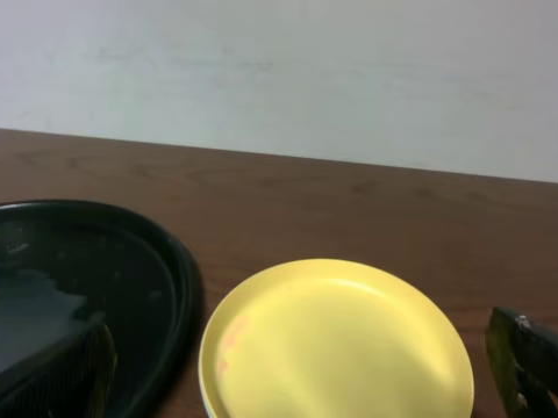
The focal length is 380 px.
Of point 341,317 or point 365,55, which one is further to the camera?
point 365,55

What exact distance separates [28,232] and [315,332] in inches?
13.28

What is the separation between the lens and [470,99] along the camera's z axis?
21.36 inches

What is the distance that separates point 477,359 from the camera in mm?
296

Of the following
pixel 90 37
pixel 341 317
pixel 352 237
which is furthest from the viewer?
pixel 90 37

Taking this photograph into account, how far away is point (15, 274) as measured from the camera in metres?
0.372

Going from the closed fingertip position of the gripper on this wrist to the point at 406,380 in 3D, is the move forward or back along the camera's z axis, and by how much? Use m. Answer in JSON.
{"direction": "forward", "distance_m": 0.179}

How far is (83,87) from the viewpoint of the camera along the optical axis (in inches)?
25.22

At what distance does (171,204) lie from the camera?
498 millimetres

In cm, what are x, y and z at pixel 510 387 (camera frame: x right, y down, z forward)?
(5.3, 4.1, 8.4)

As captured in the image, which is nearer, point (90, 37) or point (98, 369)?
point (98, 369)

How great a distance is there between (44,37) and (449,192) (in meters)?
0.682

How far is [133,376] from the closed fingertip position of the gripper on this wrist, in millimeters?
228

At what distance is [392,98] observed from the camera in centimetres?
56.0

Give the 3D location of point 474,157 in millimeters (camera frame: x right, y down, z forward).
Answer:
(308, -81, 582)

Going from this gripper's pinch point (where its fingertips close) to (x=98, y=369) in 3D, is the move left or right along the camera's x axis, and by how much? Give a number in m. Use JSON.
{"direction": "left", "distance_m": 0.045}

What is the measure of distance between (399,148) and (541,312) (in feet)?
1.061

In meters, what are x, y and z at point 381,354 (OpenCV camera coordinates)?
(0.081, 0.114, 0.293)

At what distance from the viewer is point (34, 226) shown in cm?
42.8

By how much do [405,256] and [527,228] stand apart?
0.188 m

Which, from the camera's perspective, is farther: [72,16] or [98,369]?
[72,16]

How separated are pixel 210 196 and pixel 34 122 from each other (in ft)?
1.377

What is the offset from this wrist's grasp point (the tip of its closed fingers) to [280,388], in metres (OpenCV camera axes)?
(-0.001, 0.094, 0.174)

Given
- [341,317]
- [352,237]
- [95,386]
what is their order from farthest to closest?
1. [352,237]
2. [341,317]
3. [95,386]

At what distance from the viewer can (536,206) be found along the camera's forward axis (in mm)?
523

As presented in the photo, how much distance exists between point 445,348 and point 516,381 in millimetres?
226

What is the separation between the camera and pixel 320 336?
1.010 ft
